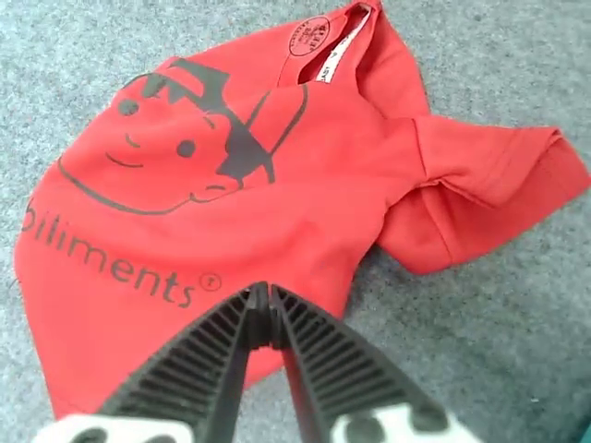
the red shirt @ (231, 175) depth estimate: 20.8 cm
spatial distance the red shirt @ (231, 175) to the spot at pixel (391, 66): 10.6 cm
depth at the spot at pixel (374, 386): 8.5 cm
Euclidean the spot at pixel (460, 303)–the spot at pixel (190, 425): 16.8 cm
estimated 3D distance, the spot at pixel (173, 209) to the spot at pixel (69, 32): 14.2 cm
viewer distance to the spot at pixel (69, 32): 25.2 cm
nearer the camera, the spot at pixel (130, 149) or the spot at pixel (190, 425): The spot at pixel (190, 425)
